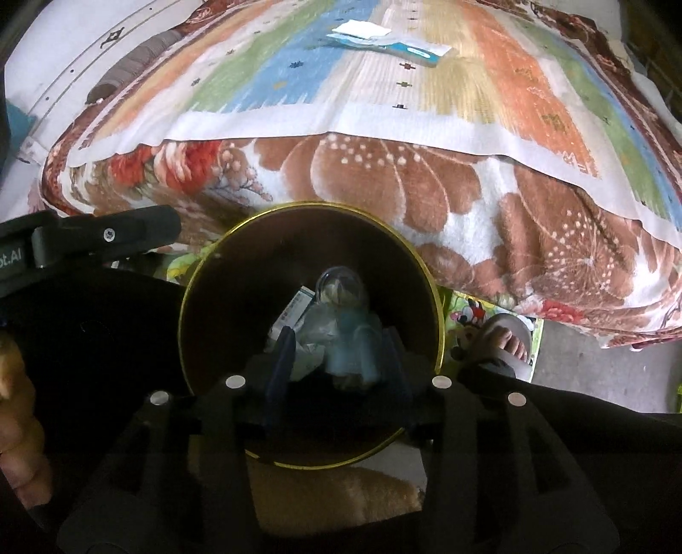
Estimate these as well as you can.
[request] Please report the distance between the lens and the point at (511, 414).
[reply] 5.7 centimeters
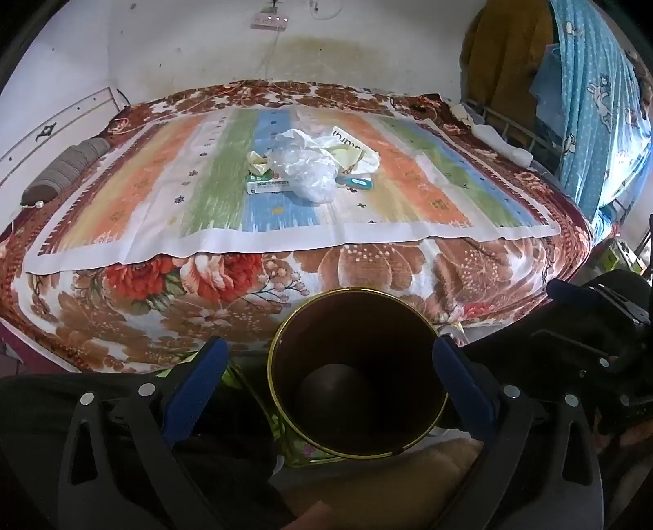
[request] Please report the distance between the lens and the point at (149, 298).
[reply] 29.7 centimeters
